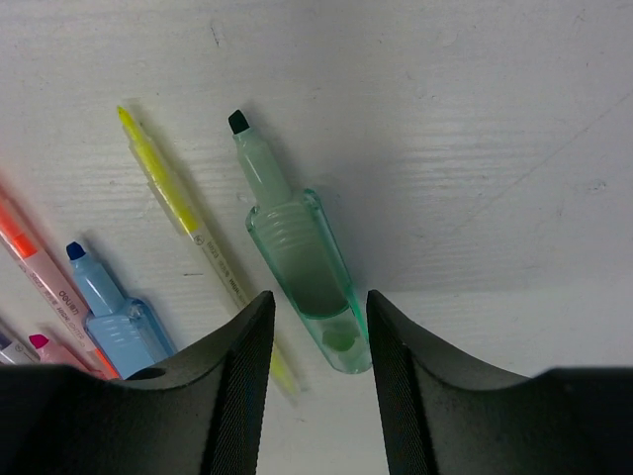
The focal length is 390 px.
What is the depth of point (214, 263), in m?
0.149
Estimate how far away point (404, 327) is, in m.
0.103
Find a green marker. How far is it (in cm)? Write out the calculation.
Pixel: (287, 225)
Edge pixels: (266, 261), (327, 225)
Apparent size = sqrt((327 - 266)**2 + (261 - 225)**2) = 71 px
True size ~ 2.5 cm
Depth = focal length * true size / apparent size = 390 * 2.5 / 71 = 13.7 cm
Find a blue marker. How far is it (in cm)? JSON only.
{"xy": [122, 324], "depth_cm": 15.6}
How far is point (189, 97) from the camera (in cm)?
12.2
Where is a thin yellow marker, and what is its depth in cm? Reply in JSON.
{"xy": [168, 188], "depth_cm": 13.0}
